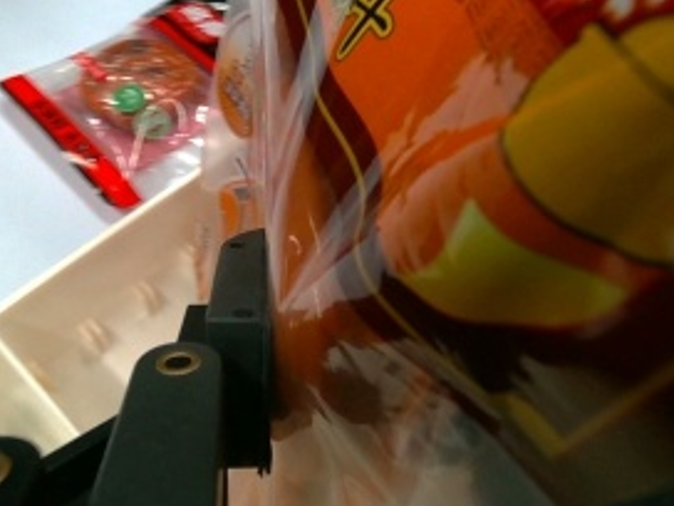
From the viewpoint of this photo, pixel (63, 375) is 192 millimetres away.
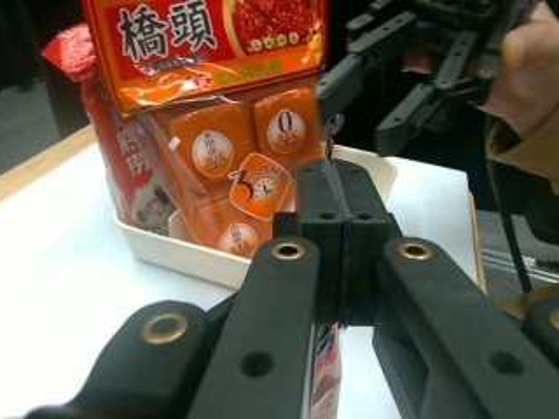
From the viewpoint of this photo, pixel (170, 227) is 322 millimetres away.
